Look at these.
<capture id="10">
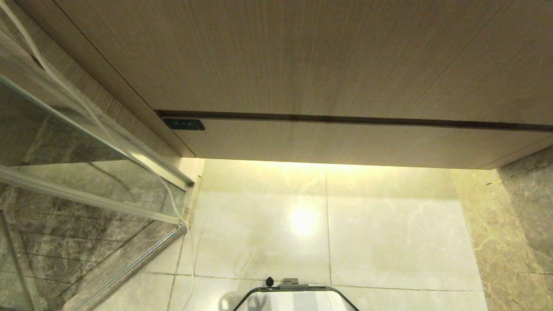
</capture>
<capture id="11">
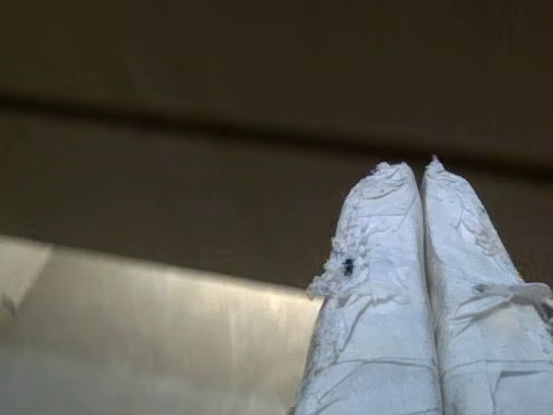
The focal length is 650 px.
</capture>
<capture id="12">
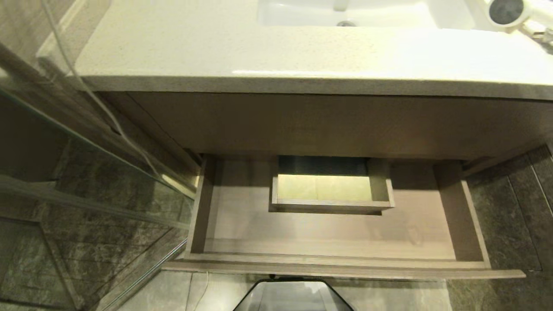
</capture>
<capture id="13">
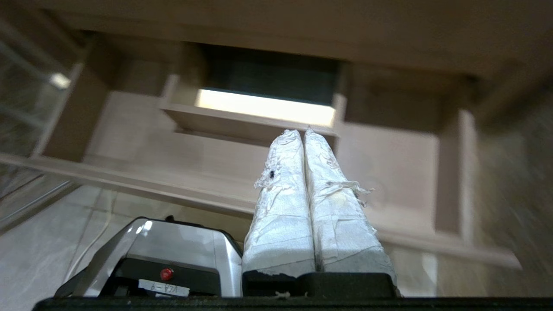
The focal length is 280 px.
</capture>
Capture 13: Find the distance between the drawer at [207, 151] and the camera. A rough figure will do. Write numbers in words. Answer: Seventy-four centimetres
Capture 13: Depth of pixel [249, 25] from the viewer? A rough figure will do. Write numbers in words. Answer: Fifty-four centimetres
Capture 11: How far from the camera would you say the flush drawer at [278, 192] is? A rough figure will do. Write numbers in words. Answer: Sixty-eight centimetres
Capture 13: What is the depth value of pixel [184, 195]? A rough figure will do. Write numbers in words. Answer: Fifty centimetres
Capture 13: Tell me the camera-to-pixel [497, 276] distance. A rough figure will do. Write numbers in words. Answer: Fifty-seven centimetres
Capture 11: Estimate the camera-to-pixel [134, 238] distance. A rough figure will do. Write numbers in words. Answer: Eighty-five centimetres
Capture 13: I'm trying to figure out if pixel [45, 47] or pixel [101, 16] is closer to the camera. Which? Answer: Pixel [101, 16]
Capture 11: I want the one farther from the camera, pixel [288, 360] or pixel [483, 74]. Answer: Pixel [288, 360]
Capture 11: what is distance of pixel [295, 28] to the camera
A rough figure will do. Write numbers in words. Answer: Fifty centimetres
